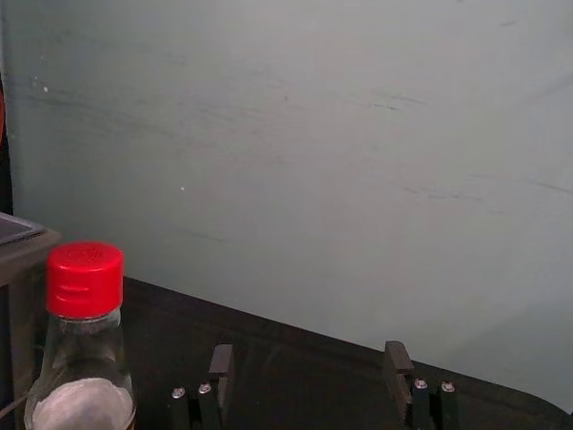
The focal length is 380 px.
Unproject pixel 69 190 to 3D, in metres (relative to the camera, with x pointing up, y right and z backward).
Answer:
(0.053, -0.478, -0.814)

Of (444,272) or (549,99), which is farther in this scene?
(444,272)

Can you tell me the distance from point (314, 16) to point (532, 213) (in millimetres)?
494

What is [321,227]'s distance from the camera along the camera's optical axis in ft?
2.359

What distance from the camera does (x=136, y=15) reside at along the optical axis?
681 mm

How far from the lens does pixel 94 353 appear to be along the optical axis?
166 mm

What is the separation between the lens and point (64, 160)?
795 mm

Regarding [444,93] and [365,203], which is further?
[365,203]

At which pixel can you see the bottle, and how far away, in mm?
(85,344), 161 mm

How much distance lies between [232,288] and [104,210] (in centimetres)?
32.8

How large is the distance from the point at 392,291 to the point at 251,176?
350mm

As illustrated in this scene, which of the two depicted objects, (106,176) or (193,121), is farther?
(106,176)

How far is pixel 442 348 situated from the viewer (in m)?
0.732

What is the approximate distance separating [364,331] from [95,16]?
31.57 inches

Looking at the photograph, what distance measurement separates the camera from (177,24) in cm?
67.1

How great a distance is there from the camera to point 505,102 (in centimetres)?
59.6

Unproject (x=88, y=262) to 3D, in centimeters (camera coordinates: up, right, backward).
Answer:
(-1.9, -8.0, -15.0)

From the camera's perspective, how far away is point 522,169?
61.8 centimetres
